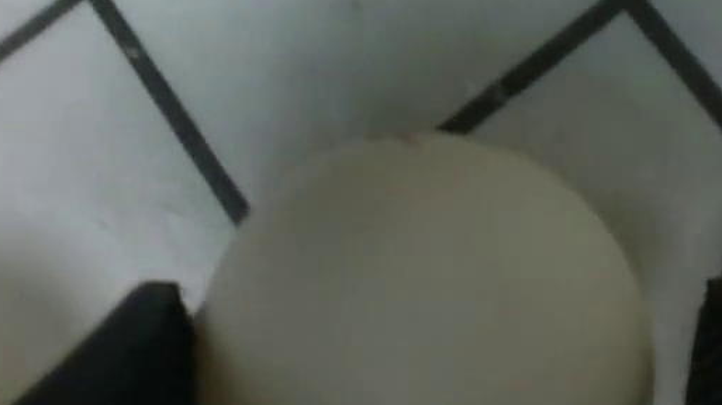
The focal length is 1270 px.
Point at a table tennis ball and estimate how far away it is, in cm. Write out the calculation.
Location: (424, 321)
Edge pixels: (201, 341), (650, 341)
Span in the image = 650 - 201 = 449 px
Physical span ~ 4.0 cm
Depth = focal length * physical span / span in the image = 1270 * 4.0 / 449 = 11.3 cm
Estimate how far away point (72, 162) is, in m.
0.145
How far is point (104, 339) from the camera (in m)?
0.103
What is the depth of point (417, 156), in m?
0.125
